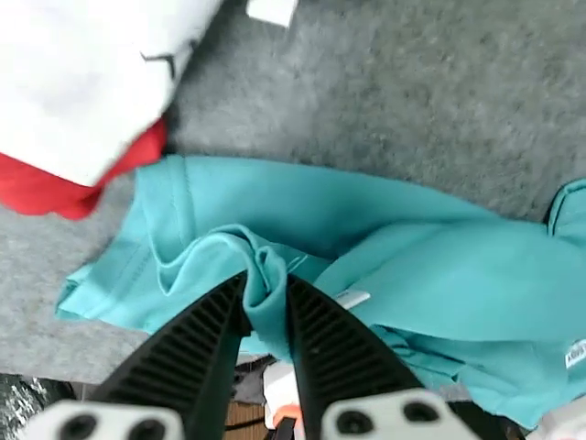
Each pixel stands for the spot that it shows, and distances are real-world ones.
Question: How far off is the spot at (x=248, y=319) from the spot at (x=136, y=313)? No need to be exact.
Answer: 10 centimetres

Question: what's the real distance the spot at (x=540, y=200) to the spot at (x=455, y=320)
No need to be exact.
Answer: 7 centimetres

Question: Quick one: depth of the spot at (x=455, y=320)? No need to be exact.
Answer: 21 centimetres

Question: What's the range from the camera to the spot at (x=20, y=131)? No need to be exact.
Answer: 12 centimetres

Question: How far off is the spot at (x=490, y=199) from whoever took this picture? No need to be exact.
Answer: 20 centimetres

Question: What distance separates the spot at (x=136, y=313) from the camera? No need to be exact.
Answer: 20 centimetres

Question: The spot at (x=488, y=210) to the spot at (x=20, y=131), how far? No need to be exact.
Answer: 20 centimetres

